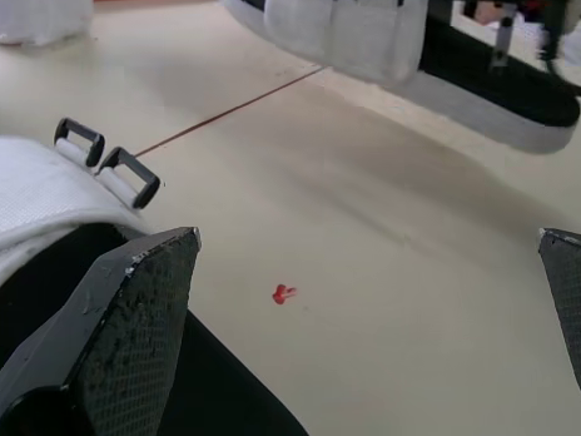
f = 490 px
point [175, 142] z distance from camera: 33.4 cm.
point [441, 237] z-depth: 30.8 cm.
point [341, 103] distance from viewpoint: 41.8 cm.
point [92, 173] observed depth: 23.8 cm.
camera range to point [143, 276]: 7.6 cm.
point [175, 142] ↔ point [113, 412] distance: 28.5 cm.
